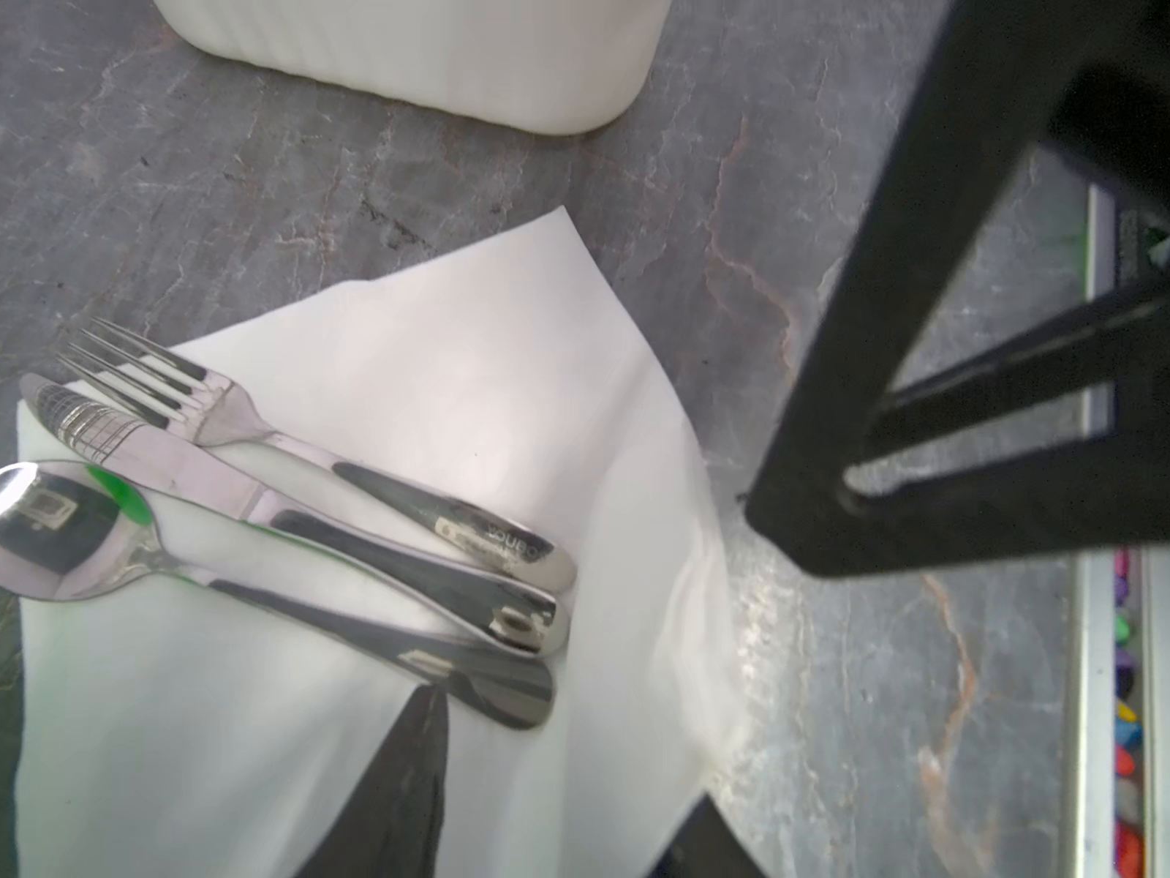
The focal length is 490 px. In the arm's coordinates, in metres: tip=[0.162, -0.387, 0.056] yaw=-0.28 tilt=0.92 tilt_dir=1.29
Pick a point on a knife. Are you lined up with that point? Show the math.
Knife: pixel (512, 614)
Where the gripper would land if it went straight down: (512, 708)
Gap right in the picture ≈ 0.001 m
Gap up in the picture ≈ 0.022 m
Picture right, in the arm's axes = (cos(yaw), sin(yaw)) = (cos(-0.28), sin(-0.28)) = (0.961, -0.276)
Picture up, in the arm's axes = (-sin(yaw), cos(yaw)) = (0.276, 0.961)
Move = gap right * picture right + gap up * picture up = 0.001 * (0.961, -0.276) + 0.022 * (0.276, 0.961) = (0.007, 0.021) m
Target = tip + move = (0.162, -0.387) + (0.007, 0.021) = (0.169, -0.366) m
Length of the move = sqrt(0.007^2 + 0.021^2) = 0.022 m
Lined up (within 0.02 m)? 0.022 >= 0.02, so no
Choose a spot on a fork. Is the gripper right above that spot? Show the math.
Fork: pixel (190, 400)
Where the gripper would land if it went straight down: (512, 708)
Gap right in the picture ≈ -0.104 m
Gap up in the picture ≈ 0.084 m
Picture right, in the arm's axes = (cos(yaw), sin(yaw)) = (cos(-0.28), sin(-0.28)) = (0.961, -0.276)
Picture up, in the arm's axes = (-sin(yaw), cos(yaw)) = (0.276, 0.961)
Move = gap right * picture right + gap up * picture up = -0.104 * (0.961, -0.276) + 0.084 * (0.276, 0.961) = (-0.077, 0.109) m
Target = tip + move = (0.162, -0.387) + (-0.077, 0.109) = (0.085, -0.278) m
Length of the move = sqrt((-0.077)^2 + 0.109^2) = 0.133 m
Lined up (within 0.02 m)? 0.133 >= 0.02, so no
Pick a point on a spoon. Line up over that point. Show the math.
Spoon: pixel (53, 525)
Where the gripper would land if it went straight down: (512, 708)
Gap right in the picture ≈ -0.131 m
Gap up in the picture ≈ 0.044 m
Picture right, in the arm's axes = (cos(yaw), sin(yaw)) = (cos(-0.28), sin(-0.28)) = (0.961, -0.276)
Picture up, in the arm's axes = (-sin(yaw), cos(yaw)) = (0.276, 0.961)
Move = gap right * picture right + gap up * picture up = -0.131 * (0.961, -0.276) + 0.044 * (0.276, 0.961) = (-0.114, 0.078) m
Target = tip + move = (0.162, -0.387) + (-0.114, 0.078) = (0.048, -0.309) m
Length of the move = sqrt((-0.114)^2 + 0.078^2) = 0.138 m
Lined up to begin with (within 0.02 m)? 0.138 >= 0.02, so no
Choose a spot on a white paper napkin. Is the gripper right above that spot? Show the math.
White paper napkin: pixel (473, 373)
Where the gripper would land if it went straight down: (512, 708)
Gap right in the picture ≈ -0.013 m
Gap up in the picture ≈ 0.094 m
Picture right, in the arm's axes = (cos(yaw), sin(yaw)) = (cos(-0.28), sin(-0.28)) = (0.961, -0.276)
Picture up, in the arm's axes = (-sin(yaw), cos(yaw)) = (0.276, 0.961)
Move = gap right * picture right + gap up * picture up = -0.013 * (0.961, -0.276) + 0.094 * (0.276, 0.961) = (0.013, 0.094) m
Target = tip + move = (0.162, -0.387) + (0.013, 0.094) = (0.175, -0.293) m
Length of the move = sqrt(0.013^2 + 0.094^2) = 0.095 m
Lined up (within 0.02 m)? 0.095 >= 0.02, so no
